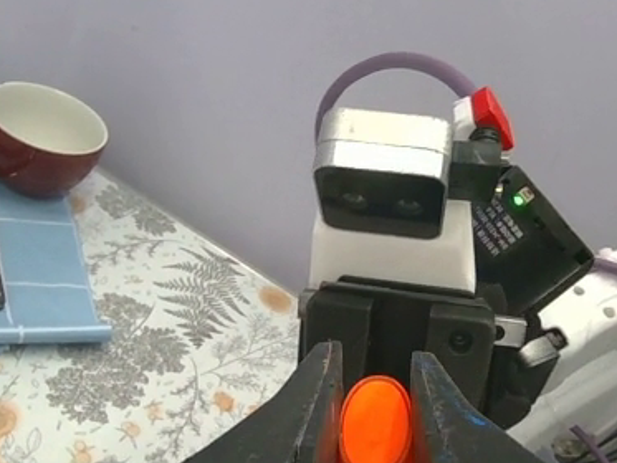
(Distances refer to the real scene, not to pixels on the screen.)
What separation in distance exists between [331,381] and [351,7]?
595mm

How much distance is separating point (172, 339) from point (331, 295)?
44.0 centimetres

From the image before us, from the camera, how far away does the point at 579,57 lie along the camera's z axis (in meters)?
0.605

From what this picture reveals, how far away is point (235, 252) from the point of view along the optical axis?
2.687 ft

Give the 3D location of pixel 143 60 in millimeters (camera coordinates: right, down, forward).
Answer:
(-180, -187, 756)

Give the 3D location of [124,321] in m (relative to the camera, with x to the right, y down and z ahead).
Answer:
(-0.169, 0.085, 0.620)

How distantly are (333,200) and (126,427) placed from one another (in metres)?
0.393

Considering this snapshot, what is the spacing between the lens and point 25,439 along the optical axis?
0.486 meters

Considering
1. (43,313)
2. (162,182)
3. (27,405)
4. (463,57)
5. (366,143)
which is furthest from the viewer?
(162,182)

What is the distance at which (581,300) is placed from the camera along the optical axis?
14.41 inches

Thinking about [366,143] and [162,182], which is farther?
[162,182]

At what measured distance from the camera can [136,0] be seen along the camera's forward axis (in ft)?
2.401

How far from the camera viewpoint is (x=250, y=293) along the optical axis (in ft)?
2.411

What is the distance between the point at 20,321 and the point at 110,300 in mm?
88

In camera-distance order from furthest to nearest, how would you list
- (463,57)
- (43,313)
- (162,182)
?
(162,182) > (463,57) > (43,313)

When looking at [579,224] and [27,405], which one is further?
[579,224]

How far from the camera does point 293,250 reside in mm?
794

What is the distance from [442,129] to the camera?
201 mm

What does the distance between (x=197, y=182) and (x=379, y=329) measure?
1.984 feet

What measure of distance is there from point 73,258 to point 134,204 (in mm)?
132

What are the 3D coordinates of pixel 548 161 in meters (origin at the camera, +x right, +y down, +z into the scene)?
(0.247, -0.073, 0.652)

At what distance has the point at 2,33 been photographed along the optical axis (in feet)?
2.627

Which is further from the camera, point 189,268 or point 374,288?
point 189,268
